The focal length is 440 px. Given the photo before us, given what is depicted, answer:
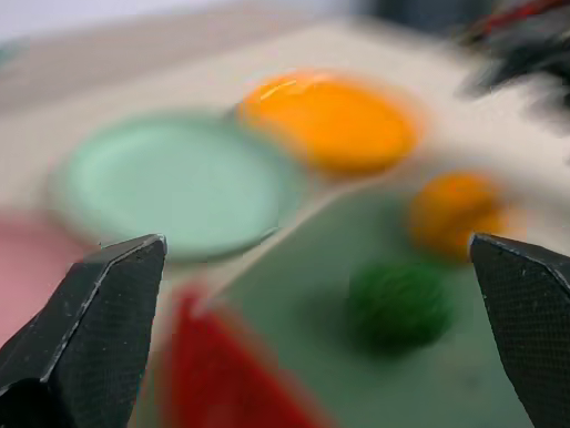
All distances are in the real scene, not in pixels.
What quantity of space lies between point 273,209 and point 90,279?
0.946ft

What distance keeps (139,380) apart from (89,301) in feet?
0.090

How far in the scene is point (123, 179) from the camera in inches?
14.57

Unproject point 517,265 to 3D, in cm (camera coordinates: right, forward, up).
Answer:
(4.5, 8.4, -1.0)

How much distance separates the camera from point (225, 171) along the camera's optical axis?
15.65 inches

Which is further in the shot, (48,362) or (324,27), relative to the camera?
(324,27)

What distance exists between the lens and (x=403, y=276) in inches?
10.13

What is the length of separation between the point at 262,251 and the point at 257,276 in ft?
0.087

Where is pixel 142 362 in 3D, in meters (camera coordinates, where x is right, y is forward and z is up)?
(-0.028, 0.085, -0.029)

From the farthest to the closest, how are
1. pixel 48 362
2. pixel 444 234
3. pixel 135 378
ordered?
pixel 444 234
pixel 135 378
pixel 48 362

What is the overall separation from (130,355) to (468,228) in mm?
282

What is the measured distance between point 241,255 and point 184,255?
41mm

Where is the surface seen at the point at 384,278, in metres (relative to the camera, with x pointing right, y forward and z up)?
(0.058, 0.258, -0.038)

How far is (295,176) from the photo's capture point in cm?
37.9

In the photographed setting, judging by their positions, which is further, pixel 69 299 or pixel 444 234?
pixel 444 234

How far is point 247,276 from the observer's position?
310 millimetres

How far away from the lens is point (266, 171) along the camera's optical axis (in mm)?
394

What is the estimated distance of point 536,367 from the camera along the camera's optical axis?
0.077 meters

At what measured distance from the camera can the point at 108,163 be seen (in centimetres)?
38.0

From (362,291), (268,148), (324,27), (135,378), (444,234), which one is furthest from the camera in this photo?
(324,27)

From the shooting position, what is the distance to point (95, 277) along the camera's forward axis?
0.069m

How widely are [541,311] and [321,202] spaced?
310mm

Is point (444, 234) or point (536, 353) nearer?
point (536, 353)
